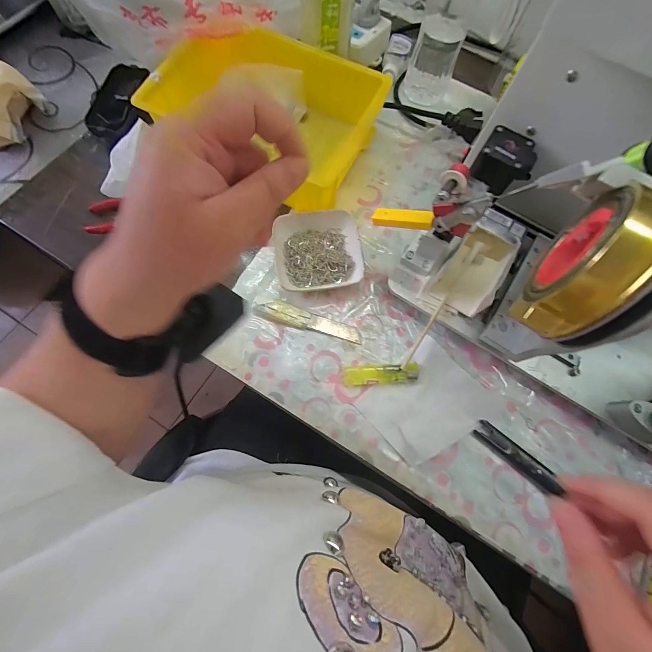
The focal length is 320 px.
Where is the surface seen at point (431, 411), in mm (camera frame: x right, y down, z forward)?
(109, 89, 328)

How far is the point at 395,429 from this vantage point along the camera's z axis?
322 millimetres

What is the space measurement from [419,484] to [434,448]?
0.04 m

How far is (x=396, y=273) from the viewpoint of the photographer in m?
0.35

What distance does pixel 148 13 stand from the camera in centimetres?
32.9

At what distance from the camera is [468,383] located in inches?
13.35

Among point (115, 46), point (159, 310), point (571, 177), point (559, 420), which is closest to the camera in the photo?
point (159, 310)

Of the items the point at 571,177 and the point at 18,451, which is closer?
the point at 18,451

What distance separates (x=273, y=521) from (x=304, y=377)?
0.16 meters

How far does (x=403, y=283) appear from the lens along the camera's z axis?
1.149 ft

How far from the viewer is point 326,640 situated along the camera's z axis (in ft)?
0.45

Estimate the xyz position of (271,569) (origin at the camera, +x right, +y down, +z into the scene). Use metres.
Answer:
(-0.026, 0.116, 0.150)

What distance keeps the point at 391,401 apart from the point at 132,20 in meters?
0.51

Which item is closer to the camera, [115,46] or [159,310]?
[159,310]

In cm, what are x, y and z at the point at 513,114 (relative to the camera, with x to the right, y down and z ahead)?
(17.6, -20.0, 29.9)

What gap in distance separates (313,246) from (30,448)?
0.955 feet

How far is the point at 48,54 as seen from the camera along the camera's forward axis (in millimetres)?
458

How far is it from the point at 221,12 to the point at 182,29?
0.05 metres

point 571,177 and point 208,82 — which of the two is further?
point 208,82

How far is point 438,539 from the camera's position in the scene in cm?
25.1

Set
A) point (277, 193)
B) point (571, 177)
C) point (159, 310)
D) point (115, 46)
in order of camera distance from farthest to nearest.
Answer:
point (115, 46)
point (571, 177)
point (159, 310)
point (277, 193)

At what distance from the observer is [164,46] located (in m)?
0.39

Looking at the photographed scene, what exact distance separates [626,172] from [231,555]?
1.042 feet
